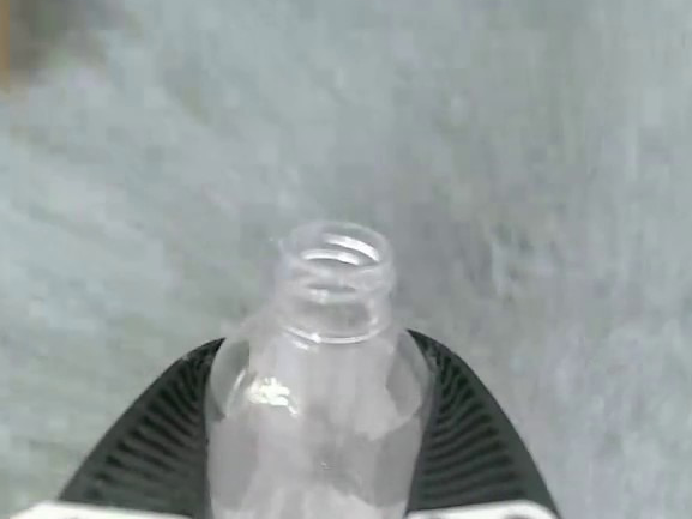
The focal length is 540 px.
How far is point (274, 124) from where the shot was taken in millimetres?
185

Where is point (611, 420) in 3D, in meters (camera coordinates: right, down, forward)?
(0.113, 0.069, 0.232)

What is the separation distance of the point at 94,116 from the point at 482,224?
140 millimetres

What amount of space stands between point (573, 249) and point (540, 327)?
0.034 m

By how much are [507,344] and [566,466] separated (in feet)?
0.211

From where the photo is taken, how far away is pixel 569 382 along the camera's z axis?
0.225m

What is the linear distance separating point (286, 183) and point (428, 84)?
0.061m

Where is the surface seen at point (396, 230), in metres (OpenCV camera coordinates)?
(0.019, -0.011, 0.198)

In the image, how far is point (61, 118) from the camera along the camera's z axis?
0.571 ft

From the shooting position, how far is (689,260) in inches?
8.80

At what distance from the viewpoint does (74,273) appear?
182mm

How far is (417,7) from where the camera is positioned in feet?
0.611

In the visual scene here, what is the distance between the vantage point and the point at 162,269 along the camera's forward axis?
7.35 inches

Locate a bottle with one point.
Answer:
[332, 287]

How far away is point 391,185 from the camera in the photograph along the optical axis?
7.68 inches
